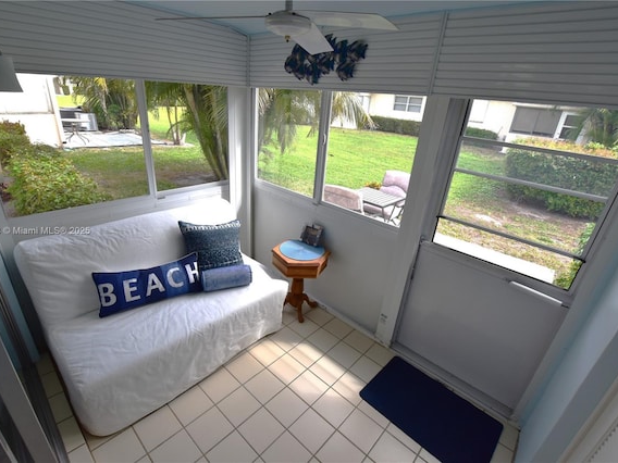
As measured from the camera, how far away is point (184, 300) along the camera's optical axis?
2180 mm

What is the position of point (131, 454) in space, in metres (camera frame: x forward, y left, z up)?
(1.66, 0.99, -1.24)

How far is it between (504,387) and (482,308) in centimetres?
57

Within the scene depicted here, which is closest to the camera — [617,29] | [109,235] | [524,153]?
[617,29]

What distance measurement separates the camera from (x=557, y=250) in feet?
5.86

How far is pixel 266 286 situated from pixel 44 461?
1514 mm

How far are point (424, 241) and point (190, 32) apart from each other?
7.65 ft

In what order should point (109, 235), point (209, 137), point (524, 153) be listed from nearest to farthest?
point (524, 153) → point (109, 235) → point (209, 137)

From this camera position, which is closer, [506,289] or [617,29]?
[617,29]

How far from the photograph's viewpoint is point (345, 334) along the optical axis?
2690mm

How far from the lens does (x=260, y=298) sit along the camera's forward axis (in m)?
2.31

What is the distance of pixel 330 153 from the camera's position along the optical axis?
2.62 m

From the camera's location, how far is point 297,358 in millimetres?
2405

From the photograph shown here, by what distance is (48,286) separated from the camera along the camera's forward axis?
1.84 m

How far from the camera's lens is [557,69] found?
1.44m

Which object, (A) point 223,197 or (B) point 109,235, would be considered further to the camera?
(A) point 223,197

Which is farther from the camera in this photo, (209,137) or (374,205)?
(209,137)

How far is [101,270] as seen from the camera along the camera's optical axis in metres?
2.05

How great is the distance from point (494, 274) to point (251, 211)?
2357mm

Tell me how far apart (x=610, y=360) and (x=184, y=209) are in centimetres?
275

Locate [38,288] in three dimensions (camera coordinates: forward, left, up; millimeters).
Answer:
(1822, 1662, -350)

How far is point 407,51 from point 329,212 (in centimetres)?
131

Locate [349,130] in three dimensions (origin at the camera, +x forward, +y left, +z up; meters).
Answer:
(2.46, -0.32, 0.80)
